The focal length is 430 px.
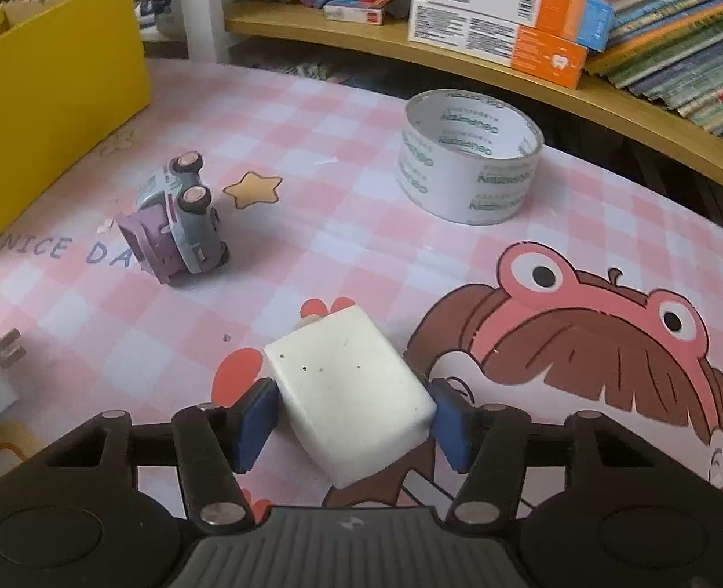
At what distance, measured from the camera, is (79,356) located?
16.9cm

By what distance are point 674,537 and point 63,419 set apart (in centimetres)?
20.6

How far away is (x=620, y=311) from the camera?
0.669ft

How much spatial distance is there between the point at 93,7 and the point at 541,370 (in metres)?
0.356

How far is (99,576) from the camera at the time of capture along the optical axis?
0.125 ft

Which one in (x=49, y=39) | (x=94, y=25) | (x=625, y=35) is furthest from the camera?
(x=625, y=35)

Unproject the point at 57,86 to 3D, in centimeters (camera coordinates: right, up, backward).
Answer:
(-20.6, 14.1, -21.4)

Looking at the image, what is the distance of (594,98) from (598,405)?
0.251 metres

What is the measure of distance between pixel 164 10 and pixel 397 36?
303mm

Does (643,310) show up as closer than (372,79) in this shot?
Yes

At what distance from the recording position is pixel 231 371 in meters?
0.173

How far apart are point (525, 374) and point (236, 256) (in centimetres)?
15.0

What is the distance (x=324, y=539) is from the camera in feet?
0.170

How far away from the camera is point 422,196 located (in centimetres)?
23.6

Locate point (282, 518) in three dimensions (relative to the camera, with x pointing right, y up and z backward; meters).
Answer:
(-0.011, -0.032, -0.055)

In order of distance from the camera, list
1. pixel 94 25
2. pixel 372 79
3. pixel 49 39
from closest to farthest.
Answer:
pixel 49 39, pixel 94 25, pixel 372 79

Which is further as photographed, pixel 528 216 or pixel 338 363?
pixel 528 216

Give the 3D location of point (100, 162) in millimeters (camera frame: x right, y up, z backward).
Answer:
(-190, 95, -263)

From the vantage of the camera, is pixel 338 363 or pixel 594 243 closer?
pixel 338 363

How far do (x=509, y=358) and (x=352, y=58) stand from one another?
373 millimetres

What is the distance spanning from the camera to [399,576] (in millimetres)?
45

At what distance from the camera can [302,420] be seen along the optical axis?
0.403 ft

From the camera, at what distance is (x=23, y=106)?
0.195 m
